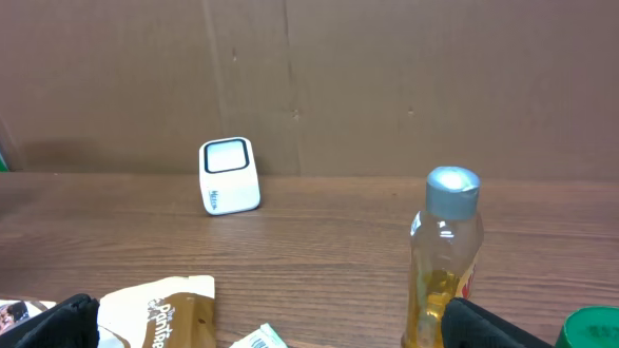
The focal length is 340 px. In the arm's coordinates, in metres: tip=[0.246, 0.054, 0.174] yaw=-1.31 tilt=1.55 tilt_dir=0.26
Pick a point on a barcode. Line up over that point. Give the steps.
Barcode: at (258, 346)
Where the gripper would land: below the image
Error right in the image ≈ -0.035 m
Error up in the image ≈ 0.130 m
Image right, in the arm's axes = (cos(yaw), sin(yaw)) = (cos(-1.31), sin(-1.31)) = (0.258, -0.966)
Image up, in the arm's axes = (-sin(yaw), cos(yaw)) = (0.966, 0.258)
Move = error right × image right + error up × image up = -0.035 × (0.258, -0.966) + 0.130 × (0.966, 0.258) = (0.117, 0.067) m
New position = tip + move = (0.246, 0.054) + (0.117, 0.067) = (0.363, 0.121) m
Length of the move = √(0.117² + 0.067²) = 0.135 m
Lined up already (within 0.02 m)? 0.135 ≥ 0.02, so no
